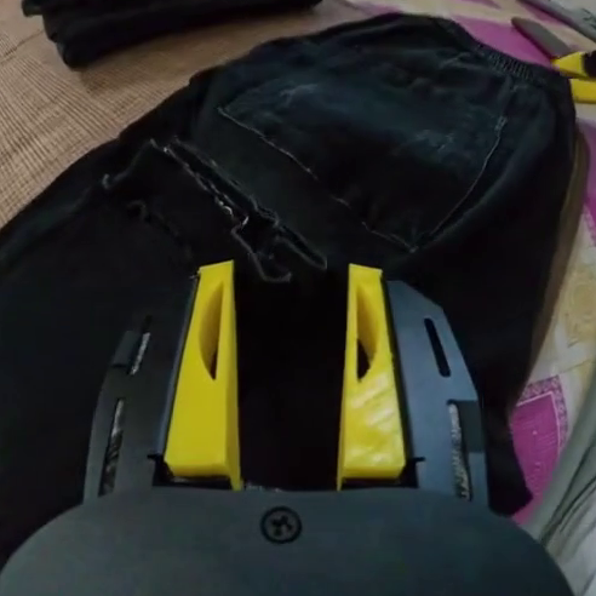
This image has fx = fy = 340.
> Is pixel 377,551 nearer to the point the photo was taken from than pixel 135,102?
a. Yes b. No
a.
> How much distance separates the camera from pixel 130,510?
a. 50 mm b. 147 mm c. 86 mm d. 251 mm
a.
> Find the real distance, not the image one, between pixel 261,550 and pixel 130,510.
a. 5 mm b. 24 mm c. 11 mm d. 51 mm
b.
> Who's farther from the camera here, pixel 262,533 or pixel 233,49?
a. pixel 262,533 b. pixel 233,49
b.
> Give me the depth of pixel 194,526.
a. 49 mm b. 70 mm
a.
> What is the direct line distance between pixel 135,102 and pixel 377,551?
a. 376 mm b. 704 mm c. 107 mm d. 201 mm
a.
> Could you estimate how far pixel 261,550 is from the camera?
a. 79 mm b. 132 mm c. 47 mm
c.
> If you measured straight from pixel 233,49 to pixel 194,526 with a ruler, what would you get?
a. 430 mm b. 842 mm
a.
